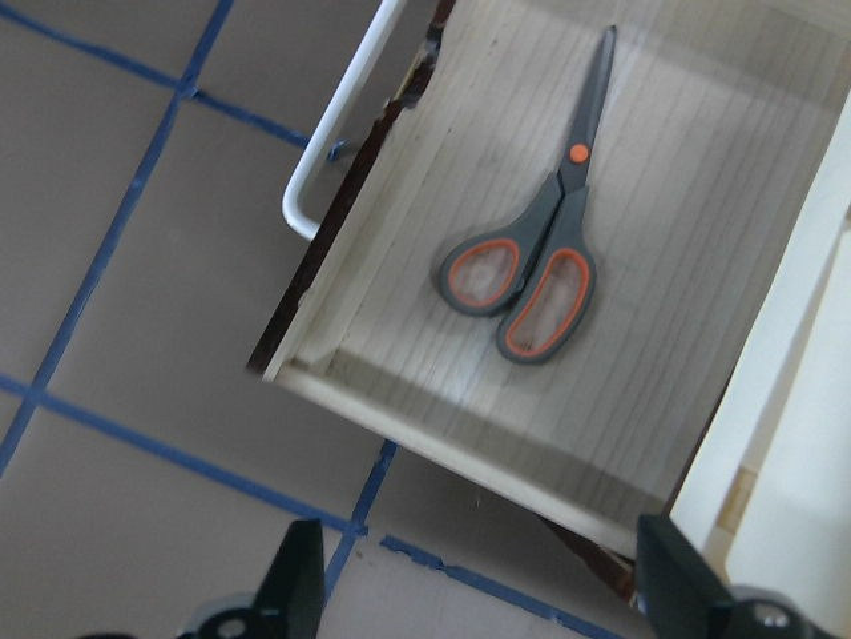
Prompt: Give me the range from the camera to the scissors at 529,266. (in inches) A rough figure will do.
Response: Around 14 in

Prompt: how much left or right till im lined up with the scissors at 529,266
(in inches) A rough figure will do.
Response: 2 in to the right

